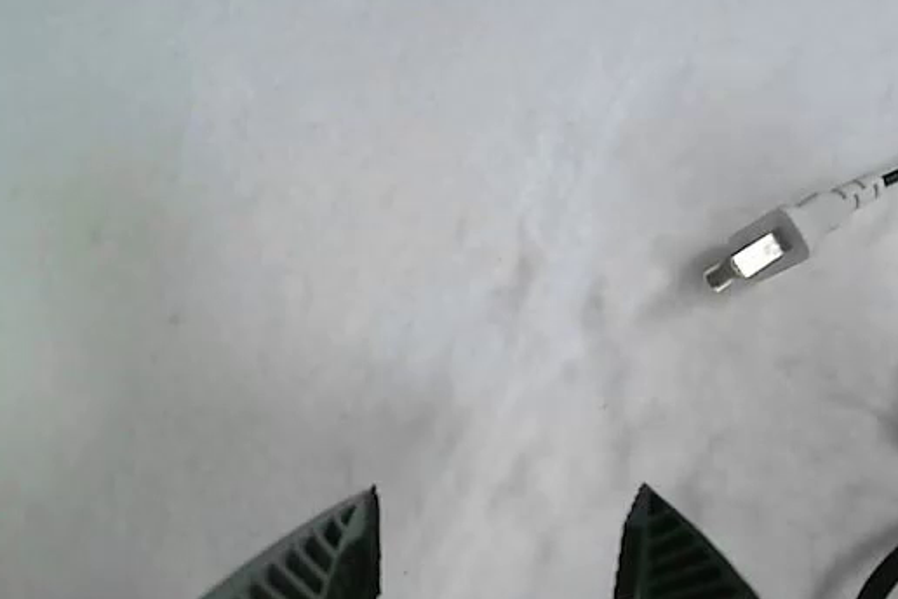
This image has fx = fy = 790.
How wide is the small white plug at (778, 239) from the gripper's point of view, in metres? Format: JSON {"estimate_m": 0.011}
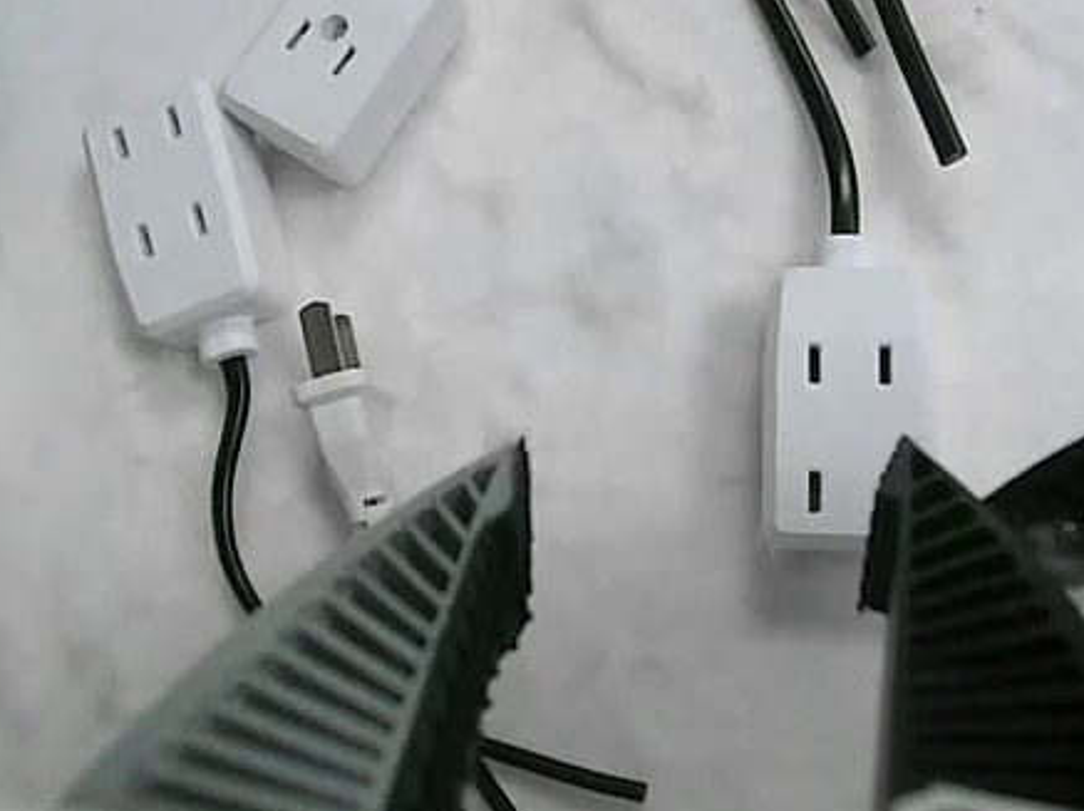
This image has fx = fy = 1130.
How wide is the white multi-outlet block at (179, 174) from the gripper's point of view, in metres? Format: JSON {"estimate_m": 0.028}
